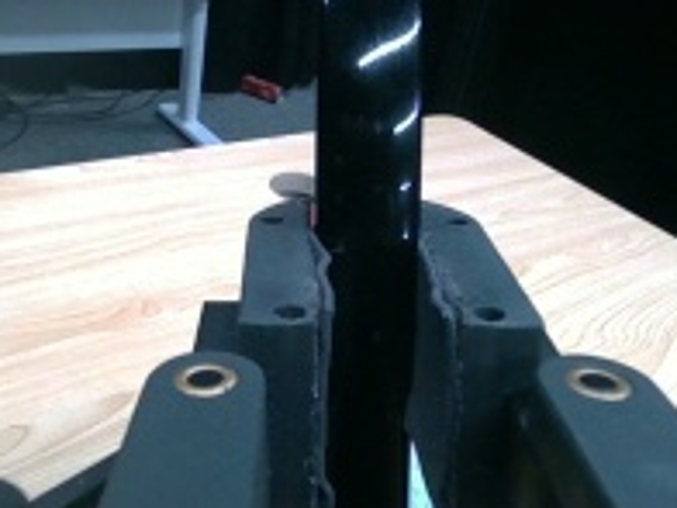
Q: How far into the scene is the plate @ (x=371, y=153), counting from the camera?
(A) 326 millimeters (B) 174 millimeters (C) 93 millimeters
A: C
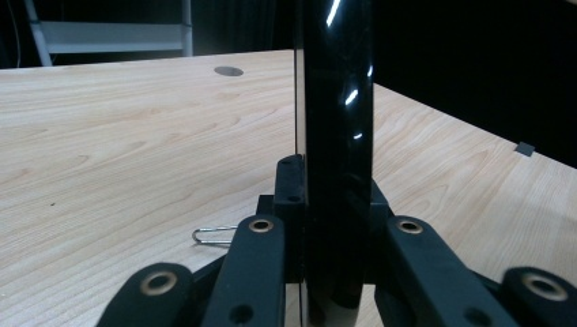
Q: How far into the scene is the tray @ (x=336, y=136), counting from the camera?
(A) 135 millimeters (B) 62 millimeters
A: B
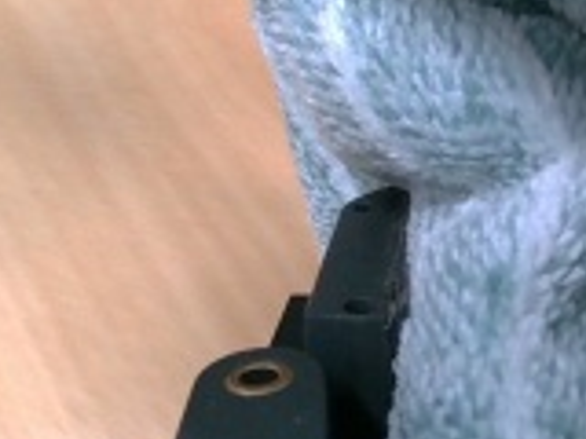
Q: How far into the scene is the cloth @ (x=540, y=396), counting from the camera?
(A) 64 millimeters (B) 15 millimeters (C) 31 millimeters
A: A
